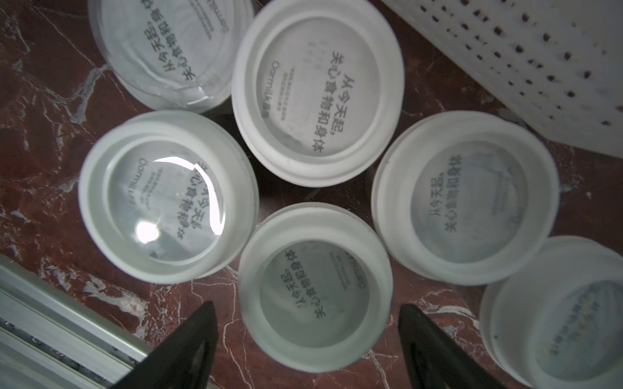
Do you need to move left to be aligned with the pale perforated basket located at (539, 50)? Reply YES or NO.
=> NO.
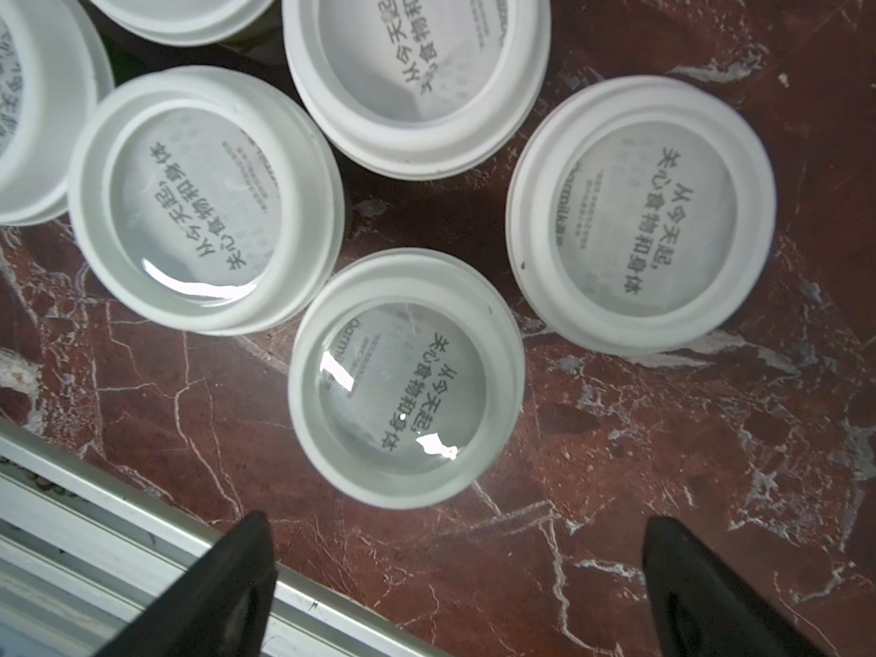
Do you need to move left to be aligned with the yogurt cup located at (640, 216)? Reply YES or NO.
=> NO.
